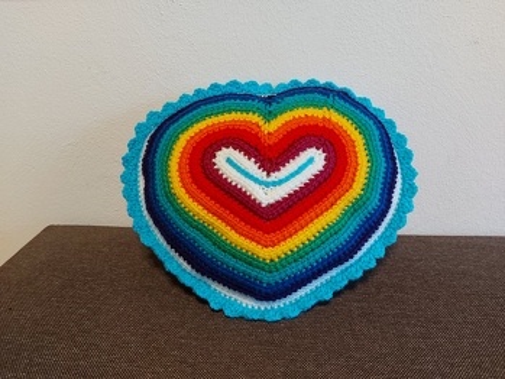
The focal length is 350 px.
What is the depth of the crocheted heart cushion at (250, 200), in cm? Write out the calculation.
Edge pixels: (122, 194), (416, 194)
Real span ≈ 36.5 cm
Span in the image = 416 - 122 = 294 px
Distance from the camera = focal length × real span / span in the image = 350 × 36.5 / 294 = 43.5 cm
